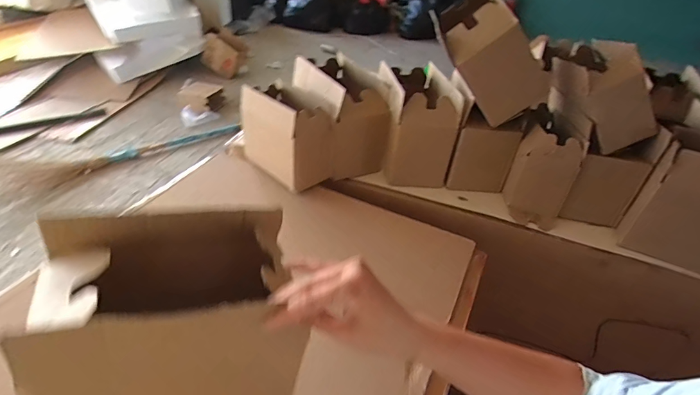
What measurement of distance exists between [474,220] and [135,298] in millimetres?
695

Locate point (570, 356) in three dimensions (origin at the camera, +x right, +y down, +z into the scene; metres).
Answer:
(0.552, 0.398, 0.967)

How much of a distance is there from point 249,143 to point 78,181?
161.0 centimetres

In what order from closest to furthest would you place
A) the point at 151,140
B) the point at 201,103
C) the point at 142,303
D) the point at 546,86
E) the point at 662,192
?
the point at 142,303 → the point at 662,192 → the point at 546,86 → the point at 151,140 → the point at 201,103

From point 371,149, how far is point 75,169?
73.66 inches

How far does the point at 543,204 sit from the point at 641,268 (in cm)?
22.1

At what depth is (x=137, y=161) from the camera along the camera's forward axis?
224.6cm

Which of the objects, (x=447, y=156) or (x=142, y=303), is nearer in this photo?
(x=142, y=303)

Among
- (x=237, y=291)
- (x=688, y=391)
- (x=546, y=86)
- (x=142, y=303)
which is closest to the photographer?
(x=688, y=391)

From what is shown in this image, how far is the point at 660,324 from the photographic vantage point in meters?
0.845

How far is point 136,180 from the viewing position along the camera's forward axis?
2167 millimetres

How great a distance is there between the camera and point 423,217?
90.9cm

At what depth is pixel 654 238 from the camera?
83.6cm

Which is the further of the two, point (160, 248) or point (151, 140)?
point (151, 140)

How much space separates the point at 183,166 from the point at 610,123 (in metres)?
2.098

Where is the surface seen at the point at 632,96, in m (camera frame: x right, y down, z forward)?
(0.600, -0.213, 0.819)

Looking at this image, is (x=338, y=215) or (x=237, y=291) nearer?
(x=237, y=291)

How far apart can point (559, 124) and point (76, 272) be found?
3.267 feet

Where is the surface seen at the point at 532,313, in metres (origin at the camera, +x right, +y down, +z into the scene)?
(0.454, 0.289, 0.964)

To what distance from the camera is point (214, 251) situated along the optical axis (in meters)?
0.416

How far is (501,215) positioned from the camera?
85.1 cm

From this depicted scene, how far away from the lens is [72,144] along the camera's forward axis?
2.329 meters

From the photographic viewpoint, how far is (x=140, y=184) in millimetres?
2145
